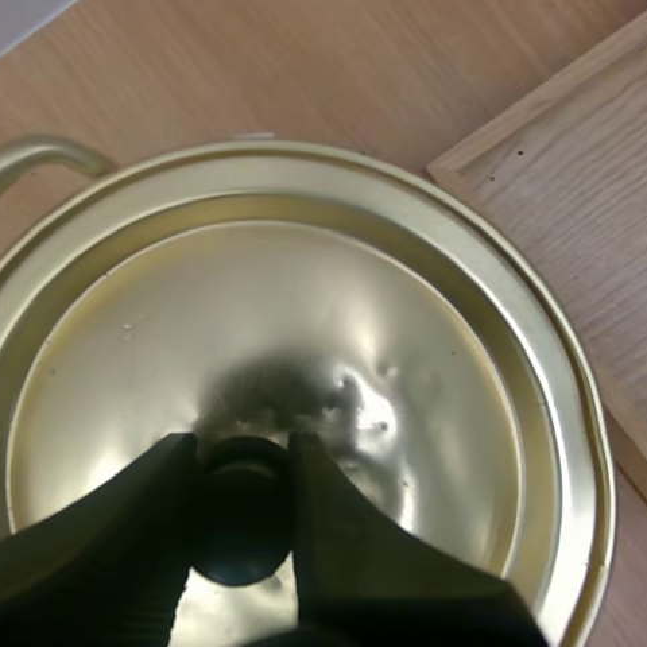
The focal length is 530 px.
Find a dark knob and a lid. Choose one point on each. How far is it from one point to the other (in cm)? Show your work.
Dark knob: at (241, 533), depth ≈ 10.9 cm
Lid: at (264, 324), depth ≈ 13.9 cm
Gap in the image plane ≈ 4.3 cm
Depth gap = 13.9 − 10.9 = 3.0 cm
Straight-line distance = √(gap in the image plane² + depth gap²) = √(4.3² + 3.0²) = 5.2 cm
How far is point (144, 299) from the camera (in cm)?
14.1
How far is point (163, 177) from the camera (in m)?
0.135
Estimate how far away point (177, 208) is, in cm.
13.7
